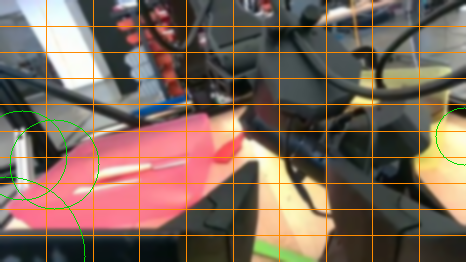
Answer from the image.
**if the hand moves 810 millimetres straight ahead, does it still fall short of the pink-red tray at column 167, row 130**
no

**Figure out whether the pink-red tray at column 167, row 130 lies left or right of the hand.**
left

